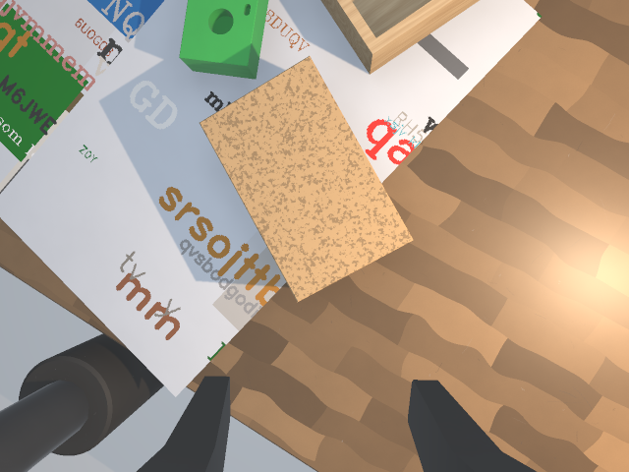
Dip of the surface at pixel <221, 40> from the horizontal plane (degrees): 0
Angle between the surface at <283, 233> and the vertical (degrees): 90
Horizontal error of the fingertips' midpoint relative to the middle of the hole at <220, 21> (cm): 22.0
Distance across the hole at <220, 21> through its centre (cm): 2.1
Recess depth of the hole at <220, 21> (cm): 1.4
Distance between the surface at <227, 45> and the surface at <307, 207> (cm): 15.1
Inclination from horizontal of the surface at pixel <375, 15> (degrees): 0
